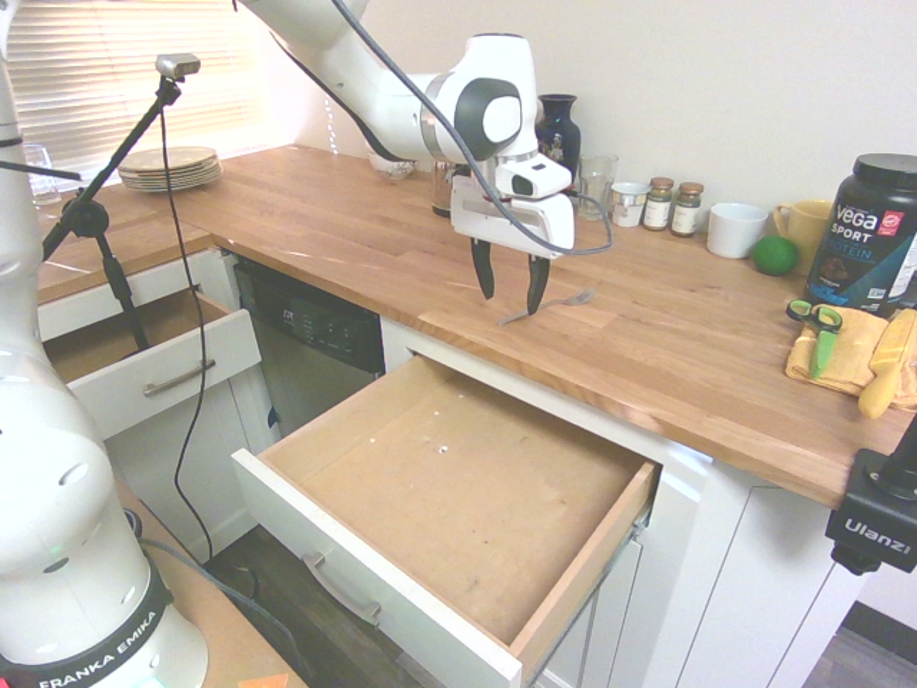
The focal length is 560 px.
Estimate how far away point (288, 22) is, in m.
0.429
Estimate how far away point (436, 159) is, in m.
0.632
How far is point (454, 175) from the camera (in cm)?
79.0
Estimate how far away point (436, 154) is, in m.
0.617
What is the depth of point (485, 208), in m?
0.755
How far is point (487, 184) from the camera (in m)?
0.694
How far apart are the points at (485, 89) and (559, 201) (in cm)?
16.4
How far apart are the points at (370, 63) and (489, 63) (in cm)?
12.8
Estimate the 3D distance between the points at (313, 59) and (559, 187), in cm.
30.6
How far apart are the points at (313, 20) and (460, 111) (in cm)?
18.3
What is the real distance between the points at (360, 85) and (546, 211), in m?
0.250
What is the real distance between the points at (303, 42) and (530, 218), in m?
0.337
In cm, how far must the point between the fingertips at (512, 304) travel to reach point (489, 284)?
4.7
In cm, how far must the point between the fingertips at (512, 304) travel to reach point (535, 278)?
8.2
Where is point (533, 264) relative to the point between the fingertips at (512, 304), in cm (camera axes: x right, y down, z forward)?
2.0, -4.7, -8.1
